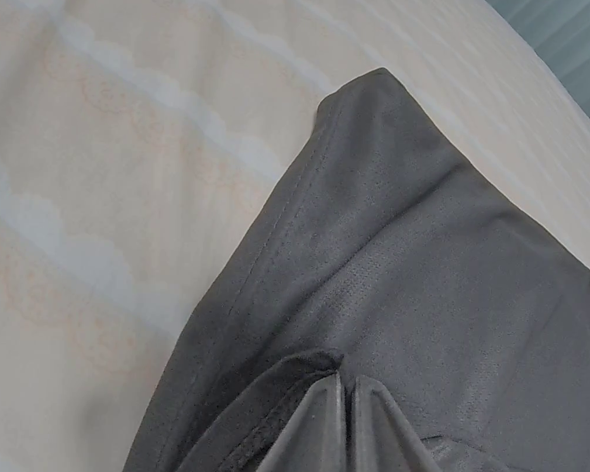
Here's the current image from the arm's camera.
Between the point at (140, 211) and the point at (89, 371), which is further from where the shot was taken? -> point at (140, 211)
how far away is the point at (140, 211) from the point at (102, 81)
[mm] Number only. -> 67
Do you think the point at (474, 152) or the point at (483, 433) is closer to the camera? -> point at (483, 433)
